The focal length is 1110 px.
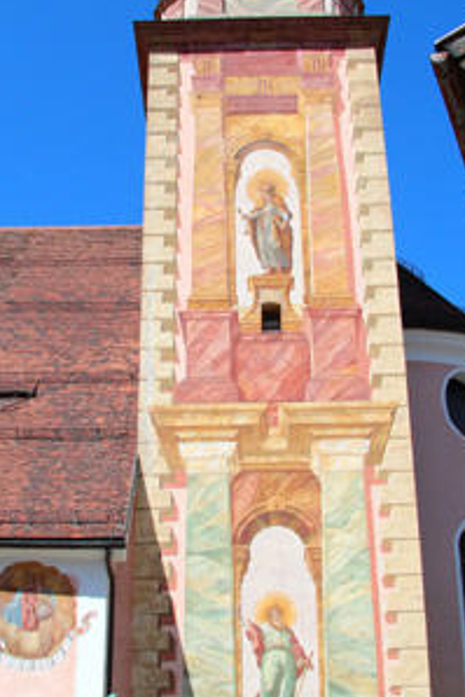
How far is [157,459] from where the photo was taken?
1744 cm

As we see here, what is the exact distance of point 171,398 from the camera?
17.9 m

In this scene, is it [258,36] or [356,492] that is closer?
[356,492]

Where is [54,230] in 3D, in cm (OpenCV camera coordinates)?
(-395, -263, 2448)

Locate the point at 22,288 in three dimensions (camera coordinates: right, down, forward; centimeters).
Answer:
(-425, -121, 2228)

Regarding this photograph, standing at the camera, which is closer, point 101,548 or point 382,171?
point 101,548

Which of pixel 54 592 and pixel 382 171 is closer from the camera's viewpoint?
pixel 54 592

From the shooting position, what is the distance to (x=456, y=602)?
18.3m

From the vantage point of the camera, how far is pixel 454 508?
62.3 ft

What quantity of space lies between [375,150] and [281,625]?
853cm

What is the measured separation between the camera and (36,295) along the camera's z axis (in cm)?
2201

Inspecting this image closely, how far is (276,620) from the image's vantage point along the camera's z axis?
16.4 m

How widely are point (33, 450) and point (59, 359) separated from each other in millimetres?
2862

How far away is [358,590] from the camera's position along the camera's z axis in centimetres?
1647

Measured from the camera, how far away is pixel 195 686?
16048 millimetres

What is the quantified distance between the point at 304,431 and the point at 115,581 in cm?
378

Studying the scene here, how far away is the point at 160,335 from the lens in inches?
723

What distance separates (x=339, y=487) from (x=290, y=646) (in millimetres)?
2489

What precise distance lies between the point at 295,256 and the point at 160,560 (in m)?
5.76

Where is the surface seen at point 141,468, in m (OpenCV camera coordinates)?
(-1.43, 1.88, 17.37)

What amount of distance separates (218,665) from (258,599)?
3.62ft
